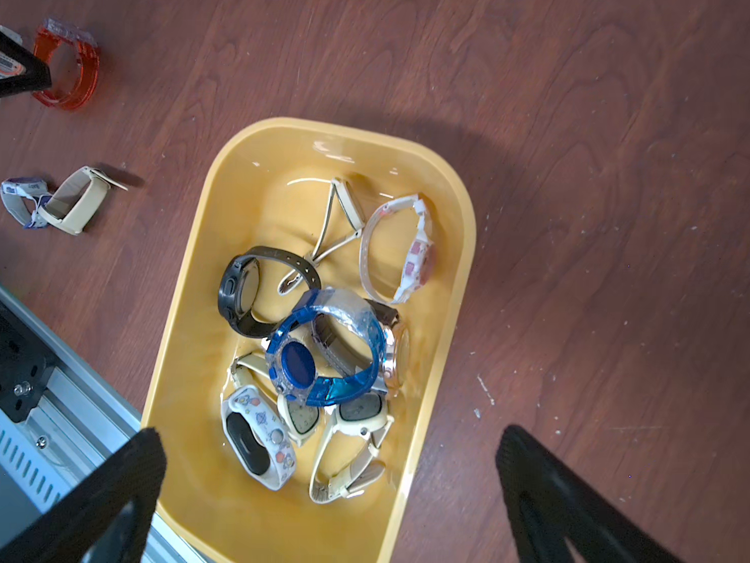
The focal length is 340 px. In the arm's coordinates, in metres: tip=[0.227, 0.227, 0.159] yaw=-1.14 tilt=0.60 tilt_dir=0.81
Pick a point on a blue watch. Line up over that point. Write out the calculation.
Blue watch: pixel (325, 349)
Spot straight below the gripper: (380, 364)
Offset right in the picture ≈ -0.039 m
Offset up in the picture ≈ 0.005 m
Picture right, in the arm's axes = (cos(yaw), sin(yaw)) = (cos(-1.14), sin(-1.14)) = (0.418, -0.909)
Picture up, in the arm's axes = (-sin(yaw), cos(yaw)) = (0.909, 0.418)
Move = offset right × picture right + offset up × picture up = -0.039 × (0.418, -0.909) + 0.005 × (0.909, 0.418) = (-0.012, 0.038) m
New position = tip + move = (0.227, 0.227) + (-0.012, 0.038) = (0.215, 0.265) m
Distance to move = √((-0.012)² + 0.038²) = 0.040 m
Lined up before moving (within 0.02 m)? 0.040 ≥ 0.02, so no
